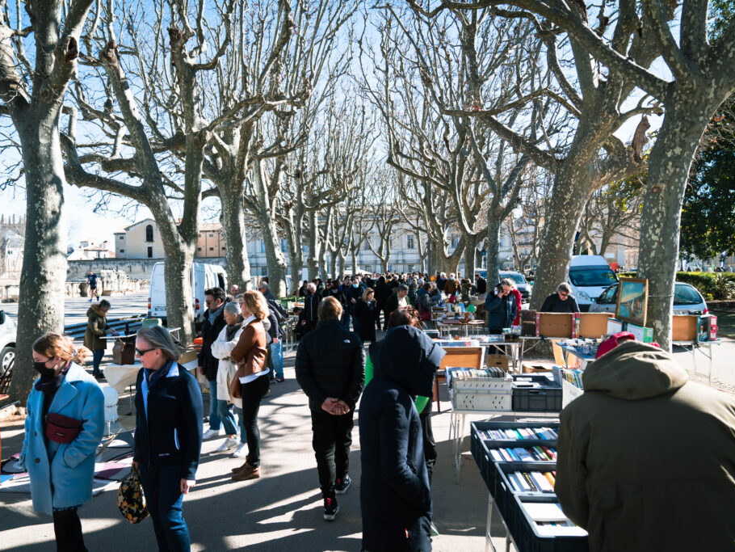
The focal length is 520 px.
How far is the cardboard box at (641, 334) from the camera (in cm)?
570.7
